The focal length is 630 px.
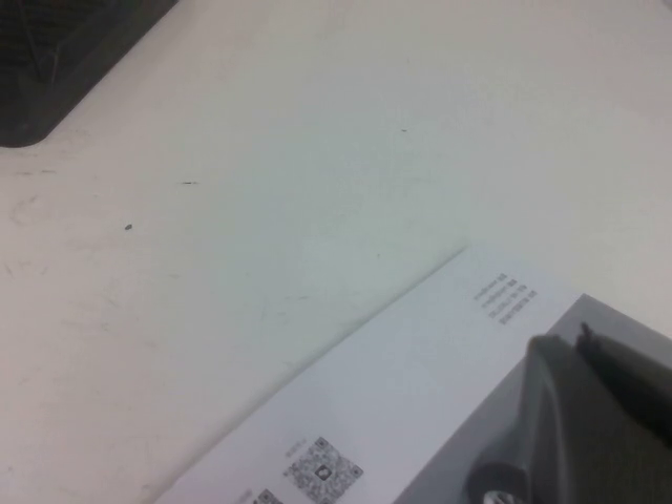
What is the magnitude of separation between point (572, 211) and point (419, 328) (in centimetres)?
13.9

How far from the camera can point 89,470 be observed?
0.765 feet

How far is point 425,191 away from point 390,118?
8.8 centimetres

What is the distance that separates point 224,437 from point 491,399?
0.361 ft

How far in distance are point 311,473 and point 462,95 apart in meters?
0.327

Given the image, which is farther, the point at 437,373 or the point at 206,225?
the point at 206,225

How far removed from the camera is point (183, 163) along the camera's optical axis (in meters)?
0.385

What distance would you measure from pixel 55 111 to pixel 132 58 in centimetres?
10.6

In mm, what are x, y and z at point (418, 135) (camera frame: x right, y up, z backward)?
(61, 82, -424)

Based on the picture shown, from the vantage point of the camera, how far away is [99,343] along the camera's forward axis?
277mm

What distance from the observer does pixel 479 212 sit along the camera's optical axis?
364mm

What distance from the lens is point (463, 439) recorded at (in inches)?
9.81

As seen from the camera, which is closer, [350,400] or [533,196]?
[350,400]

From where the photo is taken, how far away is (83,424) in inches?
9.73

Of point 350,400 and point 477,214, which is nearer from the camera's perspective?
point 350,400

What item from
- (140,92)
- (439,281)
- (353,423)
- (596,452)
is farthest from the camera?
(140,92)

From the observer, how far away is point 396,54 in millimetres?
519

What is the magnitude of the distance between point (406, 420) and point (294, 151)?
0.205m

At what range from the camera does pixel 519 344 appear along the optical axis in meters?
0.288

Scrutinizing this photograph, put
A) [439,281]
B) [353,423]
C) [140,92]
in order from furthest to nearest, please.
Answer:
[140,92], [439,281], [353,423]

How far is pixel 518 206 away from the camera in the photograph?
0.370 m

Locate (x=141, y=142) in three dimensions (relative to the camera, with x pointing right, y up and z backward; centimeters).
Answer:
(-11.7, 7.4, -40.0)

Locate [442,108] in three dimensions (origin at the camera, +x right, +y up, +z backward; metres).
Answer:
(0.082, 0.108, -0.454)
